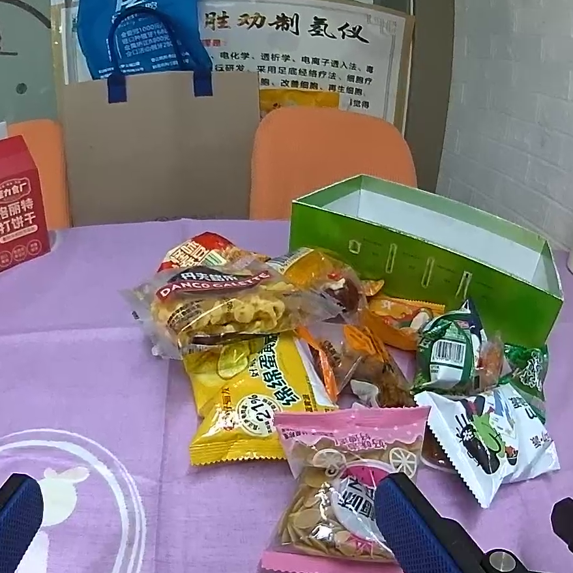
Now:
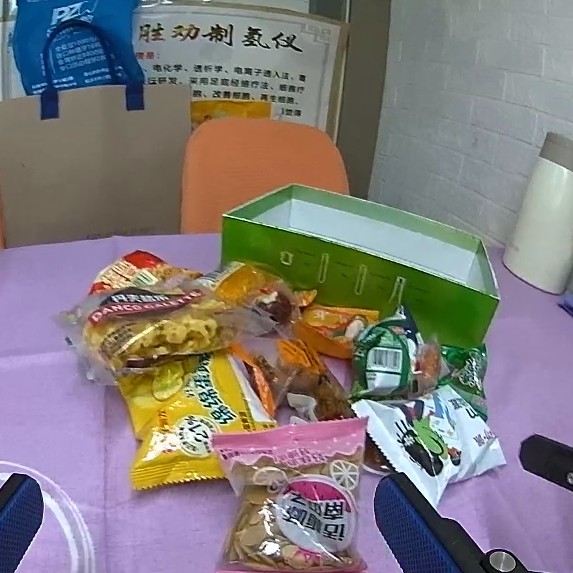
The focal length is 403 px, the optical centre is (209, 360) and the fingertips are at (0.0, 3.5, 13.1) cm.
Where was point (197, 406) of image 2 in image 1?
[261, 386]
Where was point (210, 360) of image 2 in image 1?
[276, 342]
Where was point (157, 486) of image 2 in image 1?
[215, 463]
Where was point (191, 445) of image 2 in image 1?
[252, 424]
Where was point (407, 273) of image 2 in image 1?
[474, 268]
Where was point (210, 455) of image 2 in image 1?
[271, 435]
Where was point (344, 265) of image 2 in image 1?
[412, 257]
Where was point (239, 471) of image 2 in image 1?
[299, 452]
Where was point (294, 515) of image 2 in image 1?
[349, 501]
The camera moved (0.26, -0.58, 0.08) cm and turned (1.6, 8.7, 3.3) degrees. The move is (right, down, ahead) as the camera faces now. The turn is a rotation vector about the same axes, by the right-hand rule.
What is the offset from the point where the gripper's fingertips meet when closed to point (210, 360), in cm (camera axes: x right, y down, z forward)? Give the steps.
In image 1: (276, 342)
Lens distortion: small
Without the rotation = (276, 342) rotated by (-1.6, -8.7, -3.3) degrees = (213, 351)
Disparity in y = 351 - 360 = -9 px, too small to triangulate
Estimated depth ≈ 24.4 cm
Right of the camera = (x - centre x) * depth / focal length = (210 - 209) * 24.4 / 403 = 0.1 cm
Down from the camera = (y - centre y) * depth / focal length = (360 - 360) * 24.4 / 403 = 0.0 cm
Offset = (right, down, depth) - fingertips = (0.1, 0.0, 24.4) - (0.0, 3.5, 13.1) = (0.1, -3.5, 11.3) cm
If I closed now, would that point be between the fingertips? no
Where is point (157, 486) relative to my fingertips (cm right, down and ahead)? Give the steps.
In image 1: (215, 463)
Lens distortion: small
Without the rotation = (215, 463) rotated by (-1.6, -8.7, -3.3) degrees = (160, 477)
Disparity in y = 477 - 486 = -9 px, too small to triangulate
Estimated depth ≈ 21.4 cm
Right of the camera ≈ -2.9 cm
Down from the camera ≈ 7.0 cm
Offset = (right, down, depth) - fingertips = (-2.9, 7.0, 21.4) - (0.0, 3.5, 13.1) = (-2.9, 3.5, 8.3) cm
If I closed now, would that point be between the fingertips? no
